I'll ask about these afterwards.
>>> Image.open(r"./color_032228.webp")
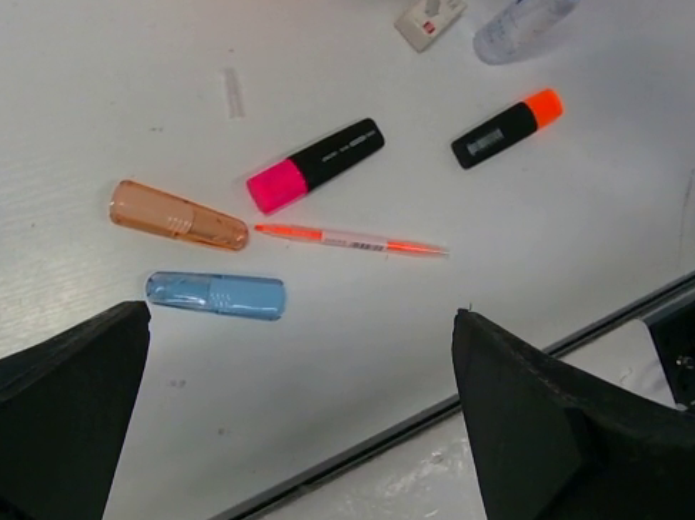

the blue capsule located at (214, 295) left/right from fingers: 6 cm left.
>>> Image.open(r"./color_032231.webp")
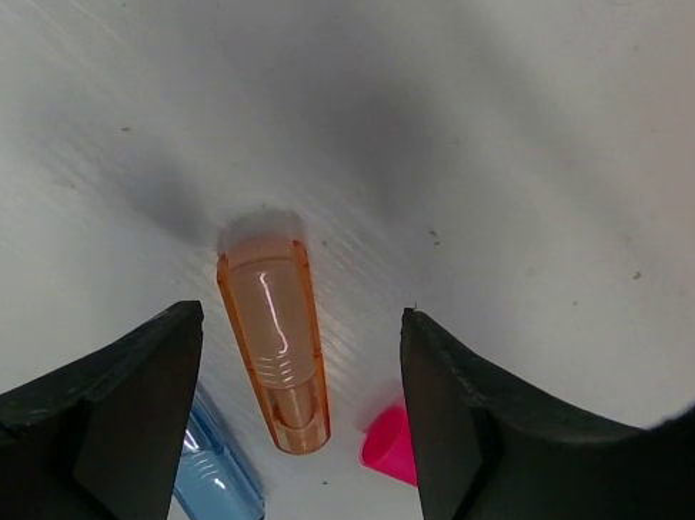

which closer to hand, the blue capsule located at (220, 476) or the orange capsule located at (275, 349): The orange capsule.
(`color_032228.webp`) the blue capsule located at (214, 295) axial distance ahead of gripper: 12 cm.
